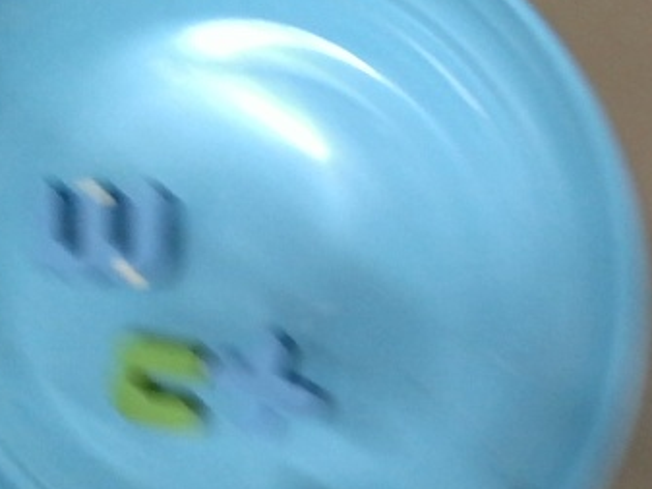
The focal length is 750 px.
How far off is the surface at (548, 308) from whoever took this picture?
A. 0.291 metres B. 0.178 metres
B
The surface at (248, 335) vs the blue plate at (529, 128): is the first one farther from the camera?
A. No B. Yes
B
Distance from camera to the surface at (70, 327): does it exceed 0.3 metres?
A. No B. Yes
A
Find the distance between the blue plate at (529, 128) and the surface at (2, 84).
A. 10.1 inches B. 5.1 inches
B
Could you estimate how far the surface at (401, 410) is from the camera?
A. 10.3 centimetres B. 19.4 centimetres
B
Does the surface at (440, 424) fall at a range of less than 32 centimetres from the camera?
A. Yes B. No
A
